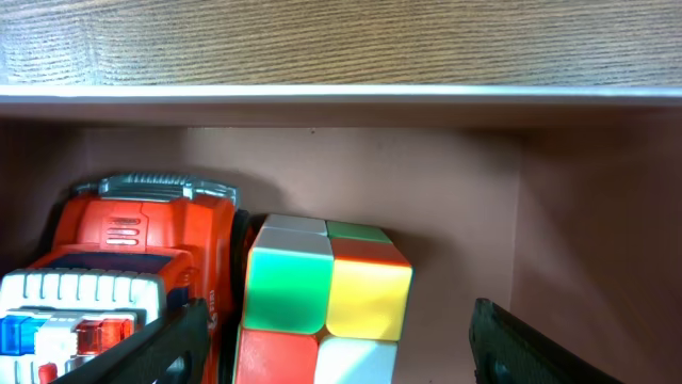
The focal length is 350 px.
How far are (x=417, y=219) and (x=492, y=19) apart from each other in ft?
0.300

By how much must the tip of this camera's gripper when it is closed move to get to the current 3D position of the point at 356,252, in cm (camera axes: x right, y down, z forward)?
(0.6, -1.5, 1.4)

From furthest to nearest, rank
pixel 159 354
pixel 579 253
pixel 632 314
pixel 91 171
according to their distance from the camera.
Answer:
pixel 91 171
pixel 579 253
pixel 632 314
pixel 159 354

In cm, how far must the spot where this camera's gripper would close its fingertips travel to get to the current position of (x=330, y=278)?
1.0

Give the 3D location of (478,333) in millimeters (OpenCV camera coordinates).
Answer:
(36, 36, 89)

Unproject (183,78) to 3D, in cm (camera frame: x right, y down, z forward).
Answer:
(-6.5, -4.7, 14.2)

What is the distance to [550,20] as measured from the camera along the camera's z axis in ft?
0.487

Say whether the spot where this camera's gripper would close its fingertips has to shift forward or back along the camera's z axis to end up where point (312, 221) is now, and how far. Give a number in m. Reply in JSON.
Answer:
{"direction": "forward", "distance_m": 0.051}

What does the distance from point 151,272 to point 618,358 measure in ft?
0.458

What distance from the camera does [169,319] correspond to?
0.078 meters

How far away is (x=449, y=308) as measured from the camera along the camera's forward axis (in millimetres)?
162

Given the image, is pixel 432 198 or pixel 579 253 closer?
pixel 579 253

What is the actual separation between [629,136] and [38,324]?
0.167 m

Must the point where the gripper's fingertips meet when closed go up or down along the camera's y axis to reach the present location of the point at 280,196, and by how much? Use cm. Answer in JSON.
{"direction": "up", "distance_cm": 3.2}

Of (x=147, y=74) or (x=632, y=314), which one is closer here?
(x=632, y=314)

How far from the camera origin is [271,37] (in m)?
0.142

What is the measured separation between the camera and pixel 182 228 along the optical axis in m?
0.110

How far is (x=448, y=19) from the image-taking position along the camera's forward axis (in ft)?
0.478

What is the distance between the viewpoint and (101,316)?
8.4 centimetres

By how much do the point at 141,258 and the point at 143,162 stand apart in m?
0.059

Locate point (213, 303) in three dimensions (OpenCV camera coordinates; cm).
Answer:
(-4.1, 3.6, 11.2)

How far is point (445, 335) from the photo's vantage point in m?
0.163

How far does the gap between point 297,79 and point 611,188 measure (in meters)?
0.119

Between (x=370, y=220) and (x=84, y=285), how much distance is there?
10.4 cm

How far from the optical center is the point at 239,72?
0.468 feet

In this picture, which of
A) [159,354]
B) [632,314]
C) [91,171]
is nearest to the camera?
[159,354]

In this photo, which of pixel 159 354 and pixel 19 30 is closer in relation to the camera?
pixel 159 354
